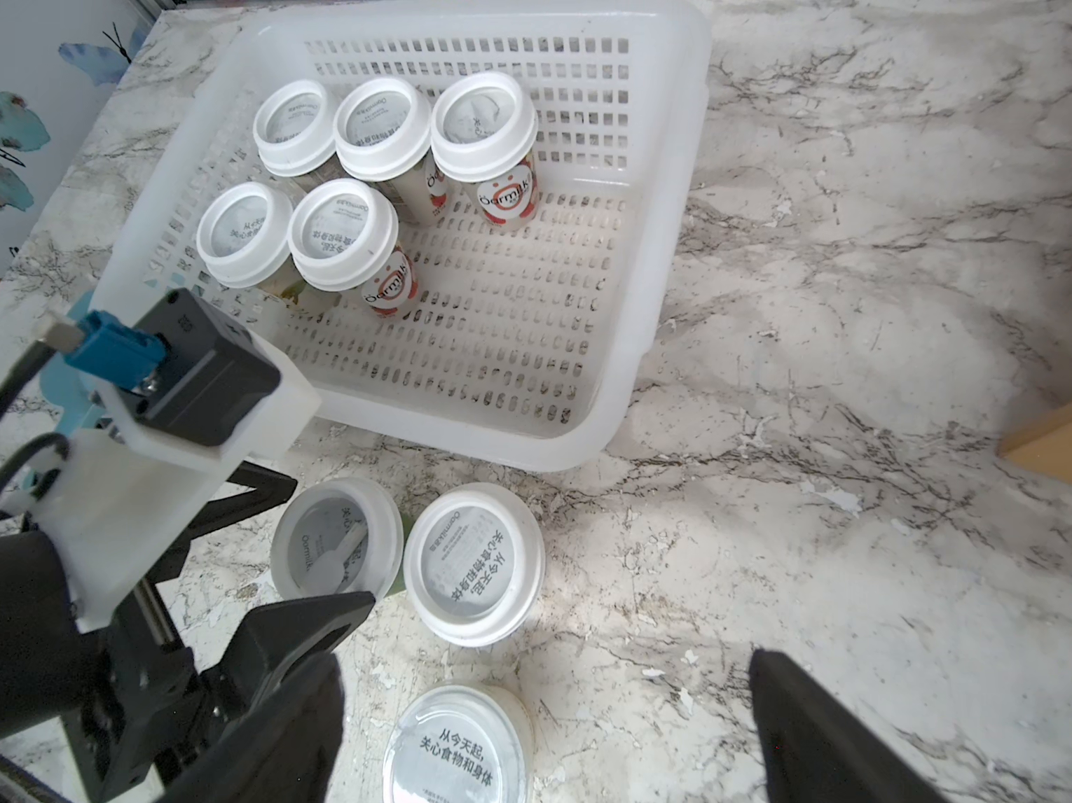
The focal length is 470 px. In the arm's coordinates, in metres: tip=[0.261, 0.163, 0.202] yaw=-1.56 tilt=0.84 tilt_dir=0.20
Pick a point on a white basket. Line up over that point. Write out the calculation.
White basket: at (500, 374)
Where the gripper would land: (606, 632)
Offset right in the picture ≈ -0.067 m
Offset up in the picture ≈ 0.158 m
Picture right, in the arm's axes = (cos(yaw), sin(yaw)) = (cos(-1.56), sin(-1.56)) = (0.011, -1.000)
Picture up, in the arm's axes = (-sin(yaw), cos(yaw)) = (1.000, 0.011)
Move = offset right × picture right + offset up × picture up = -0.067 × (0.011, -1.000) + 0.158 × (1.000, 0.011) = (0.157, 0.069) m
Goal = tip + move = (0.261, 0.163) + (0.157, 0.069) = (0.418, 0.232) m
Length of the move = √(0.157² + 0.069²) = 0.171 m
Lined up already (within 0.02 m)? 0.171 ≥ 0.02, so no
